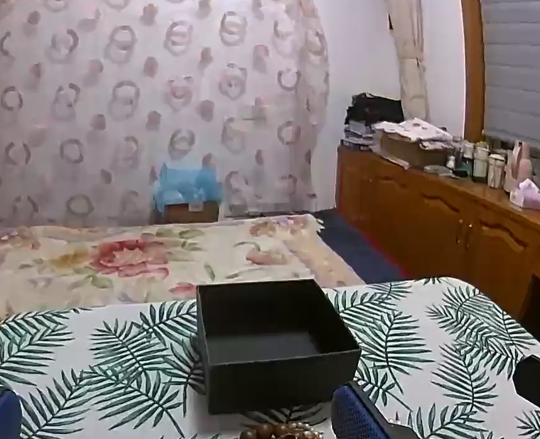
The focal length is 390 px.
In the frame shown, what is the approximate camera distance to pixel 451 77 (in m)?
1.99

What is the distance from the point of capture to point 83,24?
1770 mm

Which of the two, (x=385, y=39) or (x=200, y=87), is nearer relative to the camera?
(x=200, y=87)

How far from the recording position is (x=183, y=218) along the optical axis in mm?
2017

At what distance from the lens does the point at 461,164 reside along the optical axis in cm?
186.2

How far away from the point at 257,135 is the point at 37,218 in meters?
1.39

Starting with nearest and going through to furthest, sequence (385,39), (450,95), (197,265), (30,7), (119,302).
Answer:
(119,302) < (197,265) < (30,7) < (450,95) < (385,39)

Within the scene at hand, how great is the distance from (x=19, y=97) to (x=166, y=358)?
2038 mm

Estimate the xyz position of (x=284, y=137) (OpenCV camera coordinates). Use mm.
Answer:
(103, -497, 2337)

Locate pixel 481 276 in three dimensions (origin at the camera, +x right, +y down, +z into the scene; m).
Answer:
(0.901, 0.194, 1.440)

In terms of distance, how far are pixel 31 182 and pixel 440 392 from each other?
2.20m

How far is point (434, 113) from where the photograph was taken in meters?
2.15

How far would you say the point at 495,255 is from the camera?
1.37 m

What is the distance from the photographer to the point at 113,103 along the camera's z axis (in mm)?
1961

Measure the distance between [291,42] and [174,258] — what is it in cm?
160.5

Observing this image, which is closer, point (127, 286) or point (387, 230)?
point (127, 286)

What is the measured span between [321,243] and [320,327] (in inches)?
43.48

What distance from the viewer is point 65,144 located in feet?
6.27

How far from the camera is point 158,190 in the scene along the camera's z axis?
7.132 ft

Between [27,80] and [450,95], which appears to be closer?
[27,80]

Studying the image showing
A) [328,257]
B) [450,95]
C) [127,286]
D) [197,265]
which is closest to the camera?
[127,286]

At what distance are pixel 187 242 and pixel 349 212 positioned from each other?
1.34 m

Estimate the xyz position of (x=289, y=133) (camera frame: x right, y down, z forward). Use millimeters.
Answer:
(130, -524, 2334)
